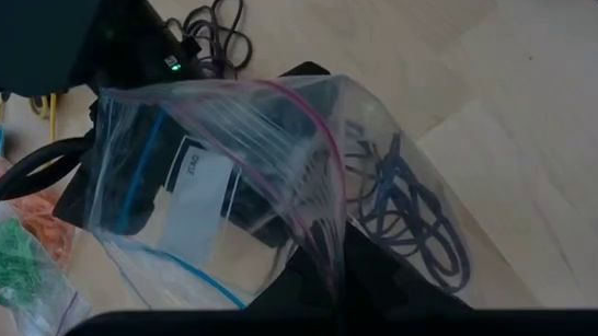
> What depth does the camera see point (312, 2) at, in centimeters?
26.7 cm
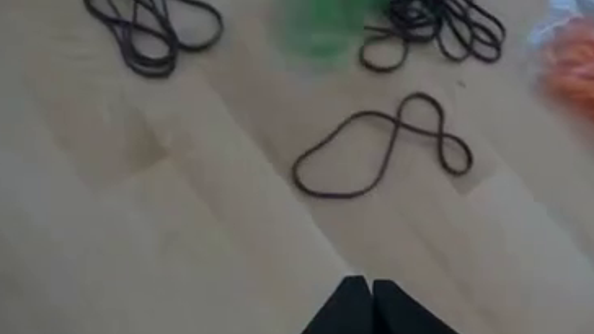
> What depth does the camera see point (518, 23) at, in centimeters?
38.7 cm
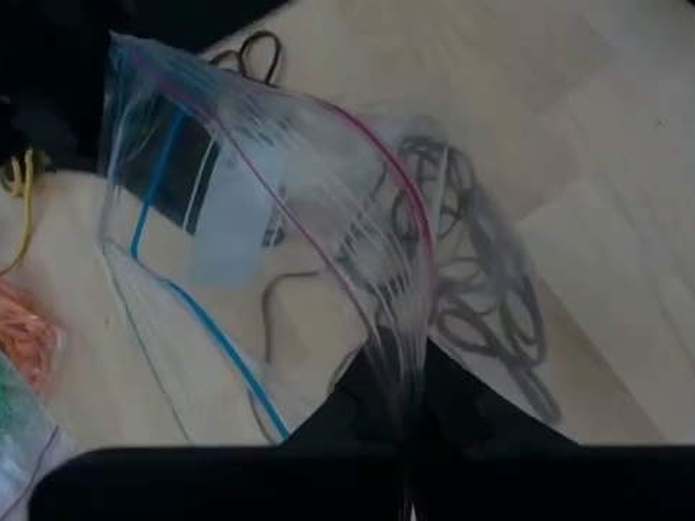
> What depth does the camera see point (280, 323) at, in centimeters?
28.3 cm
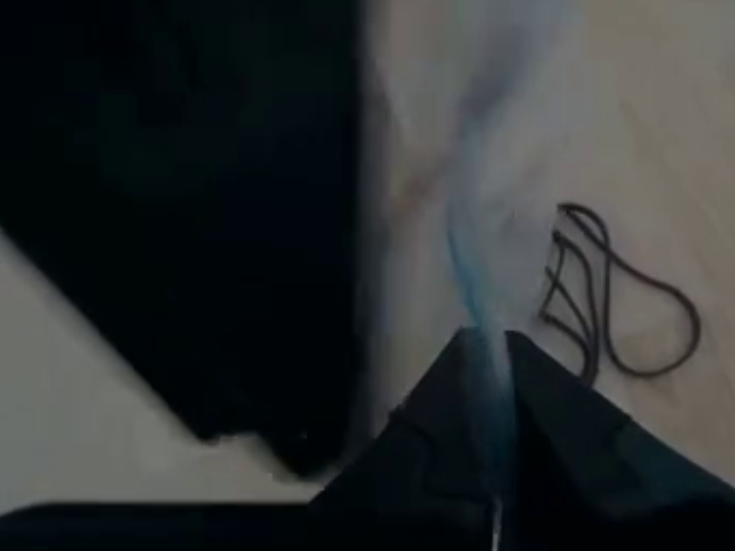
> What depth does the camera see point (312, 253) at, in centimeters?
7.1 cm
